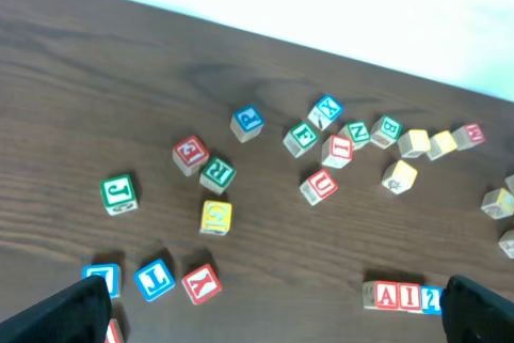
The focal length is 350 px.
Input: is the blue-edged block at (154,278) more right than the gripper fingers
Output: No
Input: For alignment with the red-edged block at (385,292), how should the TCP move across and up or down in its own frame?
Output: In gripper coordinates, pointing the fingers straight at the red-edged block at (385,292) calls for a shift of 128 mm right and 224 mm down.
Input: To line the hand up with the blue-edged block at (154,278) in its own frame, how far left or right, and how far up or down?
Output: Move the gripper 116 mm left and 168 mm down.
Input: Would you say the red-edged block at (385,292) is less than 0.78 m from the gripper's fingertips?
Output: Yes
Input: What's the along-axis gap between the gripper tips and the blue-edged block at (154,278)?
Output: That'd be 187 mm.
